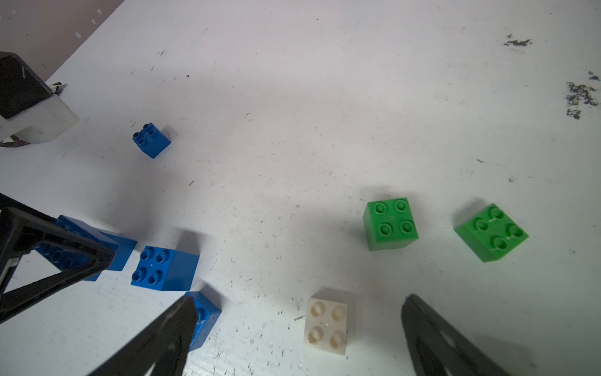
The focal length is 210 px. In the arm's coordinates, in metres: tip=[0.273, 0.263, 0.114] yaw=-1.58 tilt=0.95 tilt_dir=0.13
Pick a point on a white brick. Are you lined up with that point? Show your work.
White brick: pixel (326, 326)
Where the gripper would land if lowered vertically: (319, 304)
Offset right in the picture ≈ 0.004 m
Offset up in the picture ≈ -0.014 m
Picture right, in the arm's axes = (cos(yaw), sin(yaw)) = (cos(-1.58), sin(-1.58)) = (-0.009, -1.000)
Picture up, in the arm's axes = (-sin(yaw), cos(yaw)) = (1.000, -0.009)
Move = offset right × picture right + offset up × picture up = 0.004 × (-0.009, -1.000) + (-0.014) × (1.000, -0.009) = (-0.014, -0.004) m
New position = tip + move = (0.273, 0.263) + (-0.014, -0.004) = (0.259, 0.259) m
Distance to move = √((-0.014)² + (-0.004)²) = 0.015 m
Lined up (within 0.02 m)? 0.015 < 0.02, so yes
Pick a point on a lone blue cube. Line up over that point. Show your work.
Lone blue cube: pixel (151, 140)
Where the gripper would land if lowered vertically: (319, 304)
Offset right in the picture ≈ -0.214 m
Offset up in the picture ≈ 0.173 m
Picture right, in the arm's axes = (cos(yaw), sin(yaw)) = (cos(-1.58), sin(-1.58)) = (-0.009, -1.000)
Picture up, in the arm's axes = (-sin(yaw), cos(yaw)) = (1.000, -0.009)
Move = offset right × picture right + offset up × picture up = -0.214 × (-0.009, -1.000) + 0.173 × (1.000, -0.009) = (0.175, 0.212) m
New position = tip + move = (0.273, 0.263) + (0.175, 0.212) = (0.448, 0.475) m
Distance to move = √(0.175² + 0.212²) = 0.275 m
Lined up before moving (within 0.02 m)? 0.275 ≥ 0.02, so no
